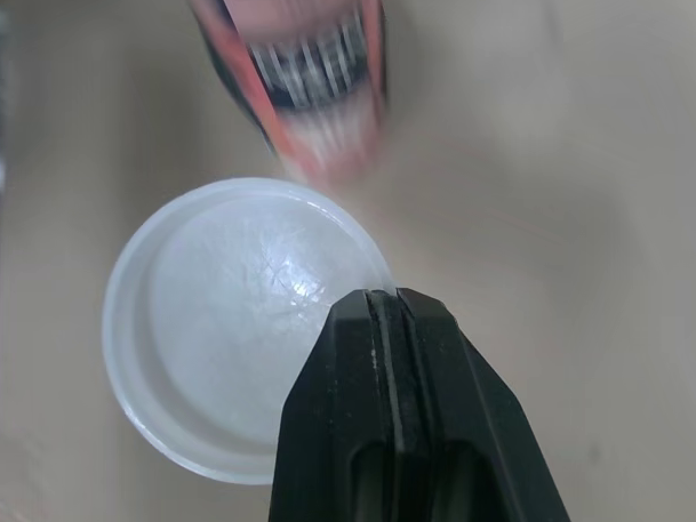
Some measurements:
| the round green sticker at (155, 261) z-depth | no round green sticker in this image |
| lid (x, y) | (231, 331) |
